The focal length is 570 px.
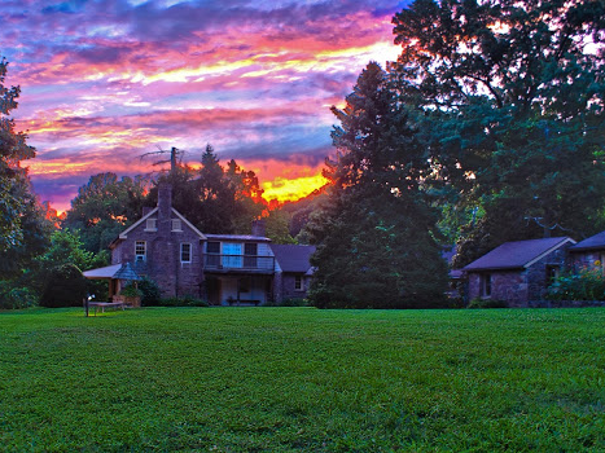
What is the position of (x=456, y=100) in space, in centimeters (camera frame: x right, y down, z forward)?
(996, -820, 3812)

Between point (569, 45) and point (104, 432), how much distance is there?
38821mm

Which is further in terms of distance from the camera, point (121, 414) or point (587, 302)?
point (587, 302)

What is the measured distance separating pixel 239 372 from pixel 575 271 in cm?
2559

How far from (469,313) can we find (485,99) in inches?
881

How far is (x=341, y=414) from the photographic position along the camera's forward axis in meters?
5.14

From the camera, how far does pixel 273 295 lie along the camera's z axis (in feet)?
142

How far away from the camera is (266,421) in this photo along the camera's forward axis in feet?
16.2

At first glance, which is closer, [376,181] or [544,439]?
[544,439]

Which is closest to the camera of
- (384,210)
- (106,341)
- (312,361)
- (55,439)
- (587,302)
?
(55,439)

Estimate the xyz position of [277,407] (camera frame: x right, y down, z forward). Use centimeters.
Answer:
(-23, 168, 535)

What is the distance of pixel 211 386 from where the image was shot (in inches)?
243

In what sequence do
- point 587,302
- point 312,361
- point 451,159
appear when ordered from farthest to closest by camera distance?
point 451,159, point 587,302, point 312,361

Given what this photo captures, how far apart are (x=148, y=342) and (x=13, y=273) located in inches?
1022

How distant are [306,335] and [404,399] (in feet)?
15.9

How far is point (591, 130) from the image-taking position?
34.8m

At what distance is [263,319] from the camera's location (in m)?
15.2

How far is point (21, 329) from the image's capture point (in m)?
12.8

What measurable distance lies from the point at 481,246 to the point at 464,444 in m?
34.0

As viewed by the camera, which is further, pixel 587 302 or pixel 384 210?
pixel 384 210

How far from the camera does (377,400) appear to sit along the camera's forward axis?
553 centimetres

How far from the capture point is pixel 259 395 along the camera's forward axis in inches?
226

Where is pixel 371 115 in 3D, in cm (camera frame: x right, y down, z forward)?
(363, -591, 3100)
